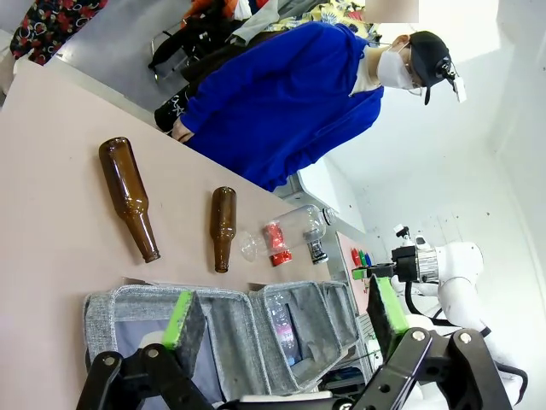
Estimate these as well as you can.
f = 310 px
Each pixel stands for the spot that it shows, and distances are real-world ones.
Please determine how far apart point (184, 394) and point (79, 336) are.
~0.33 meters
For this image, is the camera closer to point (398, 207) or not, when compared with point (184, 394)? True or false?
false
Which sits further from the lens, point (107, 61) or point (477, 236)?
point (477, 236)
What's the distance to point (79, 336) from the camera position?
~0.31 meters
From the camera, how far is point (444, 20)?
~1.53 meters
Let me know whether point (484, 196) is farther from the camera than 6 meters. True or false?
false
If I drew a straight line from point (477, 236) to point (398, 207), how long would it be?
~1.01 meters
